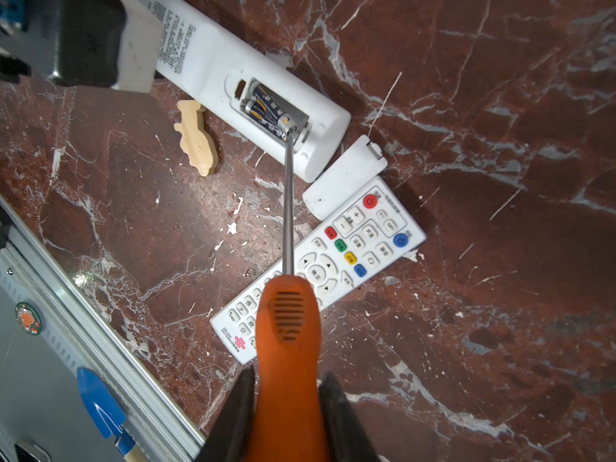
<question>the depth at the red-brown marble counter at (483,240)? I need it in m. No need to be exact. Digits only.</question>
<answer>0.18</answer>
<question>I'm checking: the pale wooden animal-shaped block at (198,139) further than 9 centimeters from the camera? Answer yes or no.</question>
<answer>Yes</answer>
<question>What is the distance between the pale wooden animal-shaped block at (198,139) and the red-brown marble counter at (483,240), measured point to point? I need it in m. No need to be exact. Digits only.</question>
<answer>0.21</answer>
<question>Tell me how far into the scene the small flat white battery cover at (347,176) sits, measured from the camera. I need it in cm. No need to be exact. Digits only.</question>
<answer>18</answer>
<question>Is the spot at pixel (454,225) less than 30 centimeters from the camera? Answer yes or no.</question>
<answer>Yes</answer>
